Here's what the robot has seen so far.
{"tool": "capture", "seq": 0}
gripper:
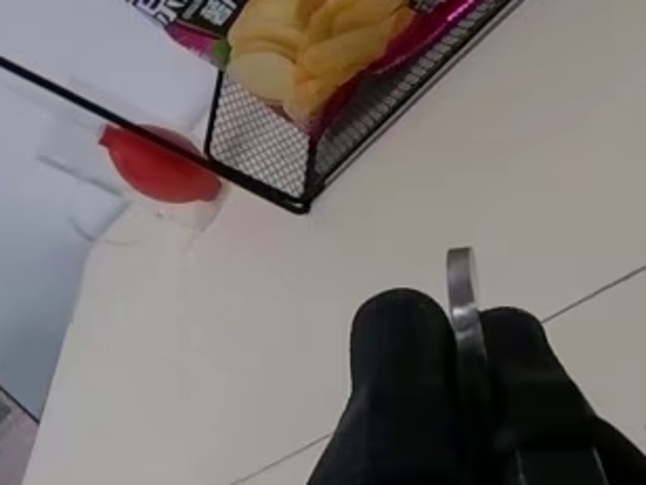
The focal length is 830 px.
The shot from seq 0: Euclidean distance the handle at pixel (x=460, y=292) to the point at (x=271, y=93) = 381 millimeters
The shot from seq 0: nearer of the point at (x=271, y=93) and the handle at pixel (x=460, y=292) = the handle at pixel (x=460, y=292)
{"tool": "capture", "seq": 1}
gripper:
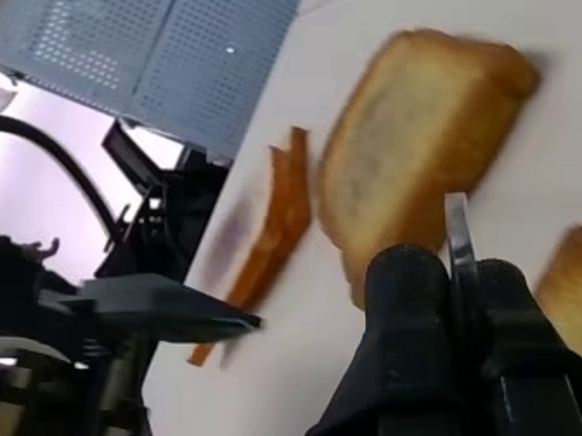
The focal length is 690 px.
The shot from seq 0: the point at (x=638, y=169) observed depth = 278 millimeters
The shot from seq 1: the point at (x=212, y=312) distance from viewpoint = 216 millimeters
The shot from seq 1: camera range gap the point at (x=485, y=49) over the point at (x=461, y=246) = 172 millimeters
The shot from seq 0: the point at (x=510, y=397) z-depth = 74 millimeters
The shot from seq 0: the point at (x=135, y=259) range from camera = 839 millimeters
